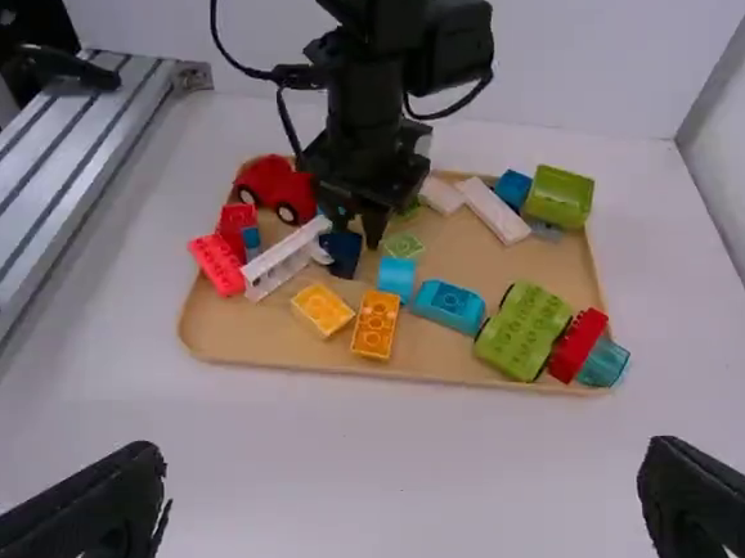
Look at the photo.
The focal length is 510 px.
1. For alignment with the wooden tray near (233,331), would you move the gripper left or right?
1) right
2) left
2)
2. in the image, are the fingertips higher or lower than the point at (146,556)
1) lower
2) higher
2)
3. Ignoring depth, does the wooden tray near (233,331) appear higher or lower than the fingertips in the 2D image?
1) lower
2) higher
2)
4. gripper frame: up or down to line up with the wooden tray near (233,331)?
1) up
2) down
2)
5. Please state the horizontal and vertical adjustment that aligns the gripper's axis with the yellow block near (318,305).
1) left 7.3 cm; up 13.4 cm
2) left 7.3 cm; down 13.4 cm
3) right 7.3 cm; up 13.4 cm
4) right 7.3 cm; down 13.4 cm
2)
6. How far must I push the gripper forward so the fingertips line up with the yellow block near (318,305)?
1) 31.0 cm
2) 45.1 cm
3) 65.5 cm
1)
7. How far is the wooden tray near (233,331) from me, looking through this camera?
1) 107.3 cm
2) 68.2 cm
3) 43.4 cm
3)
